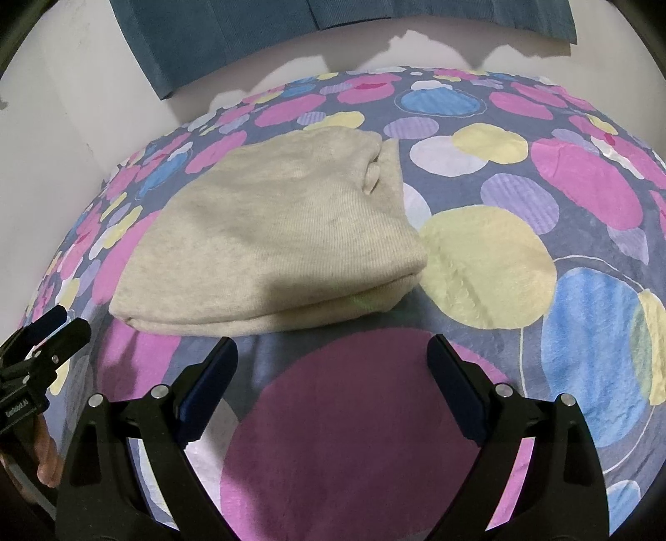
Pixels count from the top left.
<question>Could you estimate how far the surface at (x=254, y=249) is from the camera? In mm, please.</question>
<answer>Looks like 133 millimetres.</answer>
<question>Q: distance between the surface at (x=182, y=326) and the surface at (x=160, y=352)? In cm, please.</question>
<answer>I'd say 3.7 centimetres.</answer>
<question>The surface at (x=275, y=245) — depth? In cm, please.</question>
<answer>13.5 centimetres or so.</answer>
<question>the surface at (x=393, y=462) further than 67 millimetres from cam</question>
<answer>yes</answer>
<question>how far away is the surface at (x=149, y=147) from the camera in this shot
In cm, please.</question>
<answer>Around 70.8 centimetres.</answer>
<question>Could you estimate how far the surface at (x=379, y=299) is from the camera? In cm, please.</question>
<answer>It's about 12.3 centimetres away.</answer>
